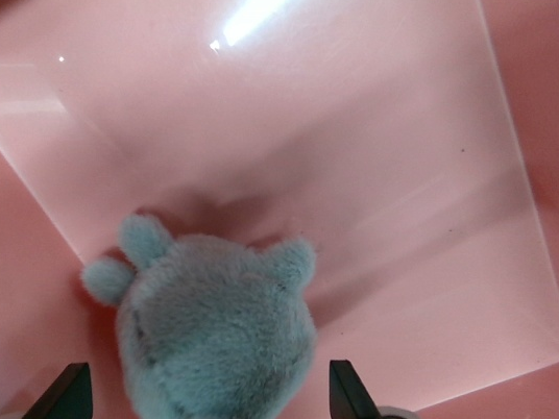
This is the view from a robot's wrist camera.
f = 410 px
From the tips of the fingers, how far forward along the approach axis is the pink bin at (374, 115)? Round it.
-> 3 centimetres
Relative to my fingertips, how far to the side is the pink bin?
(A) right: 7 centimetres
(B) left: 7 centimetres
-> (A) right: 7 centimetres
For a straight-on approach to the teal plush toy, what lateral and vertical repositioning does the gripper need first? Round it.
-> Right: 0 centimetres; up: 2 centimetres
How much should the hand move up or down, in its own frame, to line up with the pink bin?
(A) down: 10 centimetres
(B) up: 10 centimetres
-> (B) up: 10 centimetres
In this picture, how far from the camera is the teal plush toy?
(A) 47 centimetres
(B) 32 centimetres
(C) 15 centimetres
(D) 22 centimetres
-> (C) 15 centimetres
